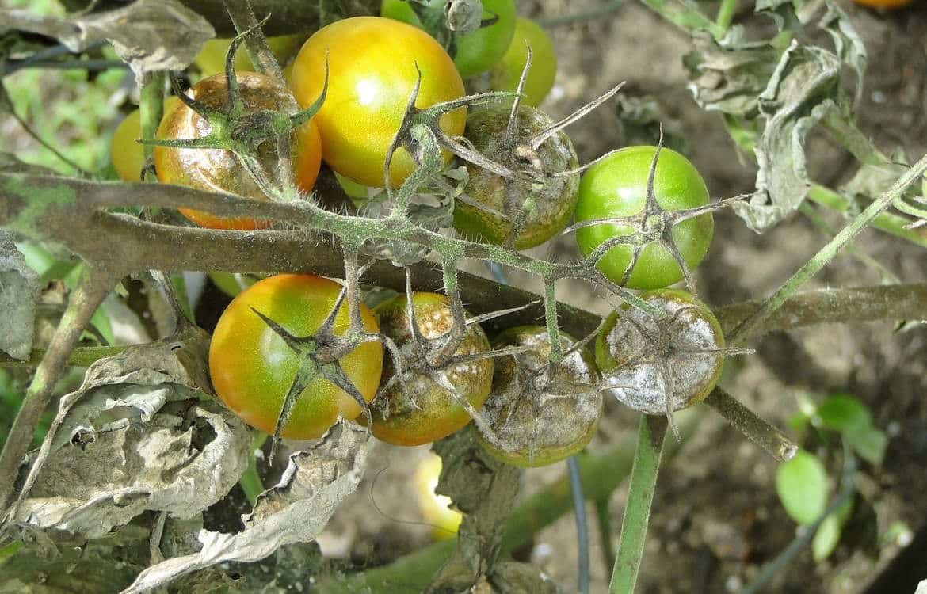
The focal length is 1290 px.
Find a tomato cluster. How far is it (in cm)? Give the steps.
Pixel: (494, 203)
Edges: (131, 116), (715, 375)
Size in pixels = sqrt((715 - 131)^2 + (375 - 116)^2) = 639 px
True size: about 13.5 cm
Depth = focal length * true size / size in pixels = 1290 * 13.5 / 639 = 27.3 cm
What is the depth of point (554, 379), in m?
0.28
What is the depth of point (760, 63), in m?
0.35
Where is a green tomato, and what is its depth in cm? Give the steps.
Pixel: (630, 200)
Edges: (616, 152), (674, 282)
Size in pixels = sqrt((674 - 616)^2 + (282 - 152)^2) = 142 px
True size: about 3.2 cm
Depth = focal length * true size / size in pixels = 1290 * 3.2 / 142 = 29.1 cm
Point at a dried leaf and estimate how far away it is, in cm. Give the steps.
Pixel: (280, 508)
Edges: (123, 593), (365, 451)
Size in pixels = sqrt((365 - 123)^2 + (593 - 451)^2) = 281 px
True size: about 5.4 cm
Depth = focal length * true size / size in pixels = 1290 * 5.4 / 281 = 24.8 cm
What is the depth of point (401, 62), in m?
0.27
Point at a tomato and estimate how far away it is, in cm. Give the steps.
Pixel: (374, 91)
Edges: (357, 181), (387, 18)
Size in pixels = sqrt((387 - 357)^2 + (181 - 18)^2) = 166 px
True size: about 3.4 cm
Depth = focal length * true size / size in pixels = 1290 * 3.4 / 166 = 26.4 cm
